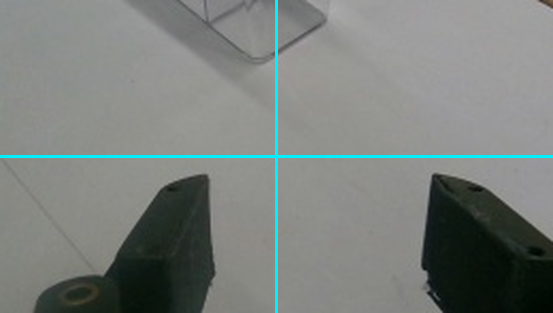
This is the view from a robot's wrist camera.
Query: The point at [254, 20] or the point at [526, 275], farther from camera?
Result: Comparing how far the point at [254, 20] and the point at [526, 275] are from the camera, the farther is the point at [254, 20].
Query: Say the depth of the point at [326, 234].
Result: Relative to the camera, the point at [326, 234] sits at a depth of 20.0 centimeters.
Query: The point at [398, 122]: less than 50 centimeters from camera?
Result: yep
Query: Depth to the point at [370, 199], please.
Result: The distance between the camera and the point at [370, 199] comes out to 21.1 centimeters.
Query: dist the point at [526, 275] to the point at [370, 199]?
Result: The segment joining the point at [526, 275] and the point at [370, 199] has a length of 14.2 centimeters.
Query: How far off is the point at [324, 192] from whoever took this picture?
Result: The point at [324, 192] has a depth from the camera of 21.2 centimeters.
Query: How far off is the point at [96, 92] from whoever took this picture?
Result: By my estimate, the point at [96, 92] is 24.1 centimeters from the camera.
